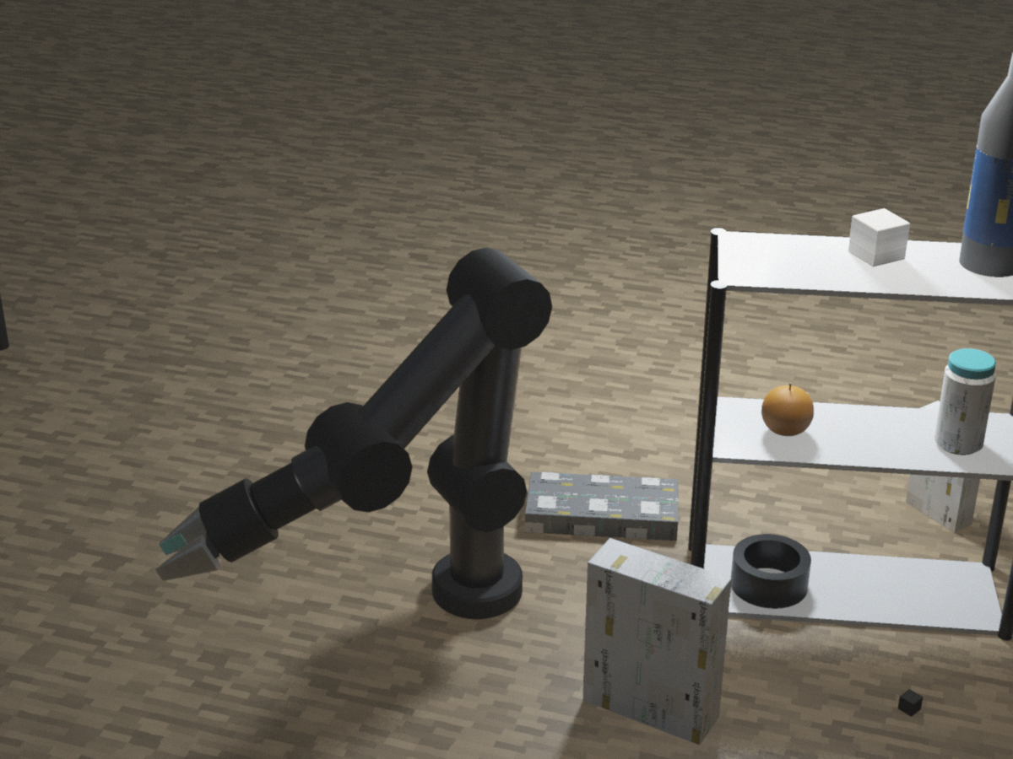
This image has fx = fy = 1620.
What's the depth of the point at (2, 572) in this frame? Tell me briefly.
=> The camera is 2.24 metres from the point at (2, 572).
Judging by depth only, is the point at (572, 63) nearer to the viewer than the cube @ (879, 237)?
=> Nope
Distance from the box @ (655, 639) to the cube @ (879, 237)? Tell me briefly.
=> 0.55 metres
Say whether the box @ (655, 639) sits closer to the lens than the point at (521, 462) does.
=> Yep
The point at (725, 265) — depth? Tell me briefly.
=> Somewhere near 1.97 metres.
depth check: the point at (347, 551) vs the block @ (910, 702), which is farther
Tell me briefly.
=> The point at (347, 551) is the more distant one.
I need the actual distance from the point at (521, 462) to the block @ (910, 702), not the on-screen one. Tell me briefly.
=> Close to 0.74 metres.
Please identify which of the point at (696, 119) and the point at (752, 578) is nearest the camera. Tell me briefly.
=> Looks like the point at (752, 578).
